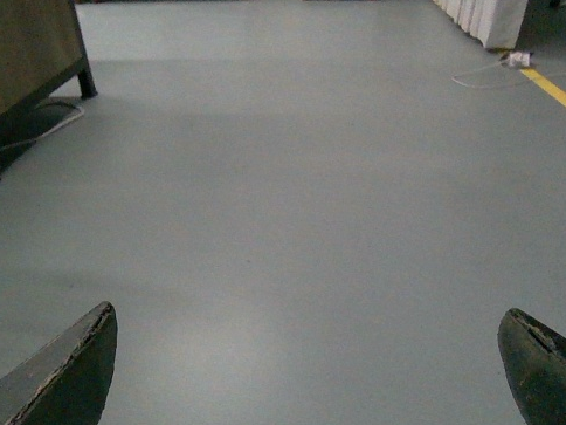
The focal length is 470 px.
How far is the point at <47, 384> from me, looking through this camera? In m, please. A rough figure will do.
0.07 m from the camera.

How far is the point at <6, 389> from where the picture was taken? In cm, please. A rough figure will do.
I'd say 7 cm.

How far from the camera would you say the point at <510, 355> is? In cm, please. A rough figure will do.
About 10 cm from the camera.

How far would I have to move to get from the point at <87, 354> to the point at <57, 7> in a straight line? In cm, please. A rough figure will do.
Close to 163 cm.

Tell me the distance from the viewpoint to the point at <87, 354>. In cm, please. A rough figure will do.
Close to 8 cm.

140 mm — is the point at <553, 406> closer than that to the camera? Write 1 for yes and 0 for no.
1

